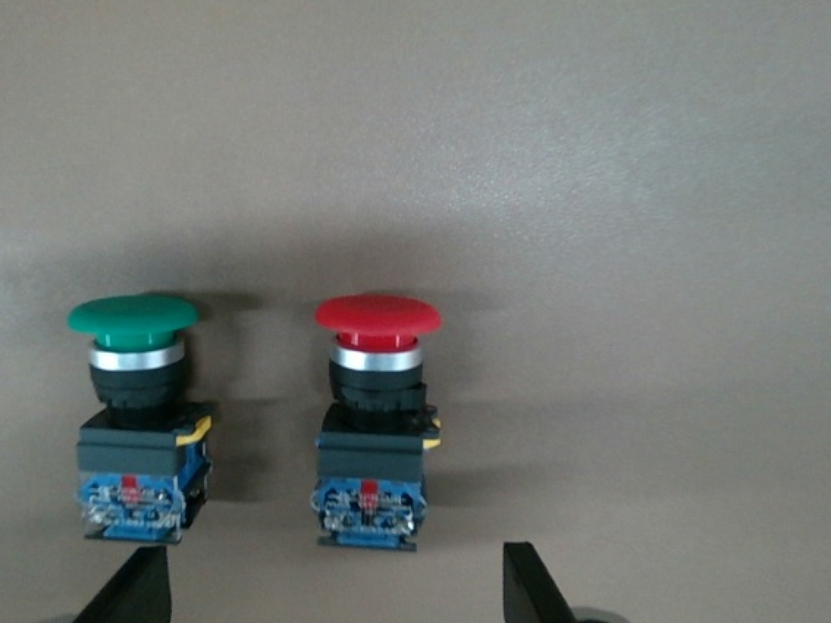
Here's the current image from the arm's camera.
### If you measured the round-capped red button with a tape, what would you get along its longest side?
3.8 centimeters

